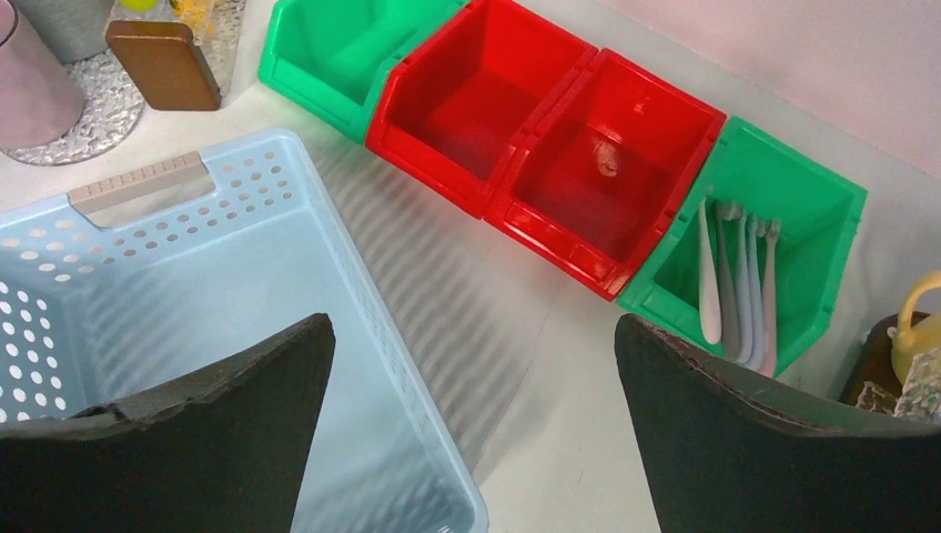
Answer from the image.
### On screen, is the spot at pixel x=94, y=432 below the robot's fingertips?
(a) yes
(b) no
a

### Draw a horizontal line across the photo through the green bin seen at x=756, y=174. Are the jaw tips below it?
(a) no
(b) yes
b

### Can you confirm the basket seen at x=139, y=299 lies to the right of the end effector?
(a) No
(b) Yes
a

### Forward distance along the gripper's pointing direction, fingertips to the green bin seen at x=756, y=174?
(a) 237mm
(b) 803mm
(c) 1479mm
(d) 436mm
a

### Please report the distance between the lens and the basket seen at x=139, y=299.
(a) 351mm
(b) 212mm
a

